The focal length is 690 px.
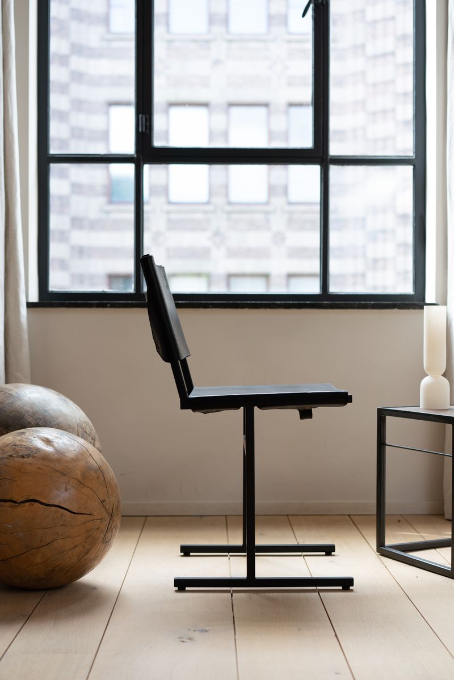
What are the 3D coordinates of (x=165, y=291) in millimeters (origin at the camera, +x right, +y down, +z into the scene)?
(-176, -140, 1972)

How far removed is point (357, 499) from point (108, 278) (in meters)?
1.38

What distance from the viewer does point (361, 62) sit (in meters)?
2.92

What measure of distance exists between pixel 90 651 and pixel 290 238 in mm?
1881

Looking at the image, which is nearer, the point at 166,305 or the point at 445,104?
the point at 166,305

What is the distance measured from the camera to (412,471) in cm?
280

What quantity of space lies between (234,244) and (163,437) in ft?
2.82

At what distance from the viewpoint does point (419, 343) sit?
2.82 m

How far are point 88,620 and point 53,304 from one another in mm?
1399

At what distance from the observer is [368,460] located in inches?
110

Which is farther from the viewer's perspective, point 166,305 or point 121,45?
point 121,45

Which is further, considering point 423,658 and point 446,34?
point 446,34

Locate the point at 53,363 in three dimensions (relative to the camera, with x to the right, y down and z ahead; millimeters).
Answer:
(-702, 96, 2768)

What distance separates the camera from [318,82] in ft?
9.44

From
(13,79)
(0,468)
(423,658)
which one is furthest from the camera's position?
(13,79)

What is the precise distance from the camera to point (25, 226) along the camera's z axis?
278 cm

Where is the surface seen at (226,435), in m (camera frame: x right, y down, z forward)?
(0.00, 0.39, 2.76)

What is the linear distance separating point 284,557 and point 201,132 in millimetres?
1753

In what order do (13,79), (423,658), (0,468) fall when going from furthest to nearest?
(13,79), (0,468), (423,658)

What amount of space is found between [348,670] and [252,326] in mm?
1544

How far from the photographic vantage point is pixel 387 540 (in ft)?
7.92

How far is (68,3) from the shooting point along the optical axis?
9.48 ft

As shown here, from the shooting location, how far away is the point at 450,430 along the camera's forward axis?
2.73 m
